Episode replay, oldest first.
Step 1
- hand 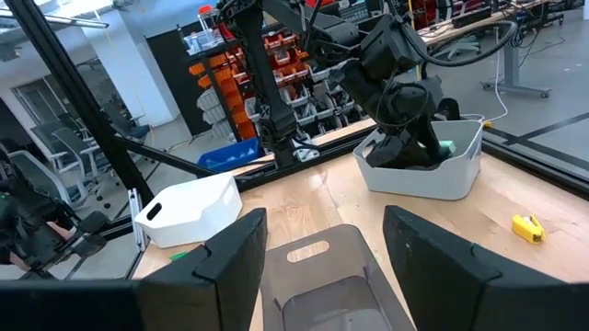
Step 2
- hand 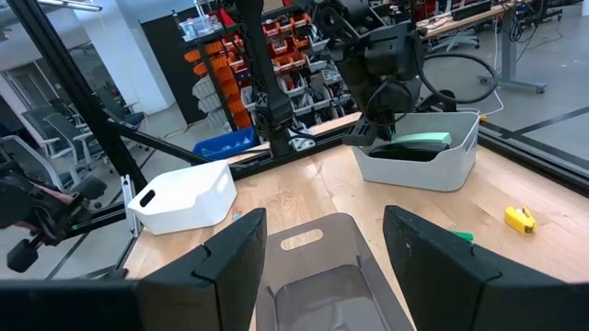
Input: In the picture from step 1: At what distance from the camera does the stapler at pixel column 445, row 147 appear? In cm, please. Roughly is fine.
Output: 51
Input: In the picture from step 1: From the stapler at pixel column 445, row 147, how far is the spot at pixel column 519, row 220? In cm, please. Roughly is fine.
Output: 17
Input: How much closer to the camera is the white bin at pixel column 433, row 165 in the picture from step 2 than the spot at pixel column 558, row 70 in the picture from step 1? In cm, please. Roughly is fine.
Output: 240
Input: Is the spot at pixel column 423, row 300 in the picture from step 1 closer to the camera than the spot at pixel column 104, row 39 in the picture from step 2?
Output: Yep
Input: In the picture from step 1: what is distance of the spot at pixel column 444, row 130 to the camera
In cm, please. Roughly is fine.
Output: 56
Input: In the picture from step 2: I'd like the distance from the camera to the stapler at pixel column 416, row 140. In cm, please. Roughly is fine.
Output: 54
